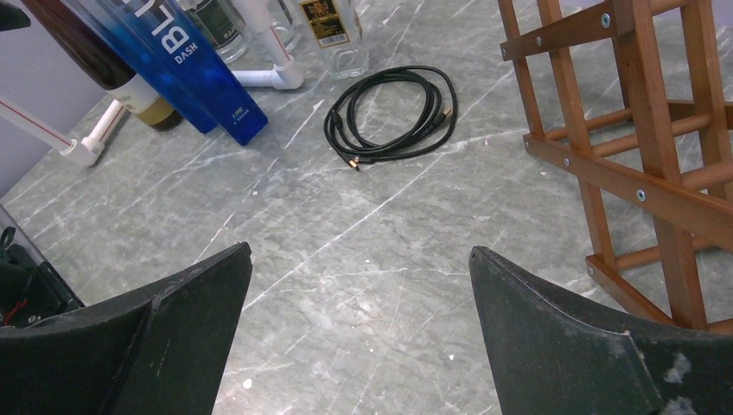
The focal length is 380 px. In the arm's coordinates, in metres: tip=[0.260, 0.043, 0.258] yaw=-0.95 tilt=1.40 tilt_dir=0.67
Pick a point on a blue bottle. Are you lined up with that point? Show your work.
Blue bottle: pixel (149, 26)
Spot straight below the gripper: (442, 351)
Offset right in the image ≈ -0.266 m
Offset up in the image ≈ 0.317 m
Image right, in the arm's axes = (cos(yaw), sin(yaw)) = (cos(-0.95), sin(-0.95)) = (0.582, -0.813)
Image up, in the arm's axes = (-sin(yaw), cos(yaw)) = (0.813, 0.582)
Move = offset right * image right + offset up * image up = -0.266 * (0.582, -0.813) + 0.317 * (0.813, 0.582) = (0.103, 0.401) m
Goal = tip + move = (0.260, 0.043) + (0.103, 0.401) = (0.363, 0.444) m
Length of the move = sqrt(0.103^2 + 0.401^2) = 0.414 m
Lined up (within 0.02 m)? 0.414 >= 0.02, so no
